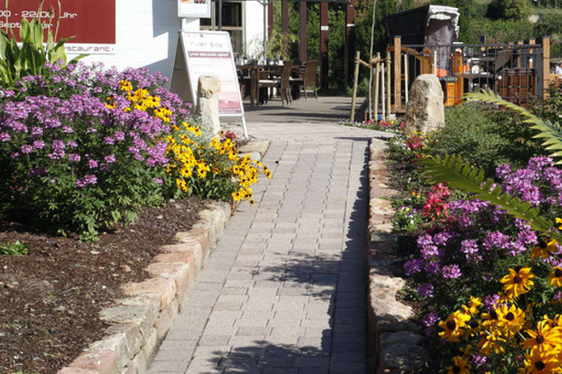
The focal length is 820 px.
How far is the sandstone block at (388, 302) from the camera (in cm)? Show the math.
Edges: (389, 275), (389, 331)
Physical size ≈ 28.6 cm
Size in pixels = 331 - 275 = 56 px
Distance from the camera = focal length × physical size / size in pixels = 820 × 28.6 / 56 = 418.8 cm
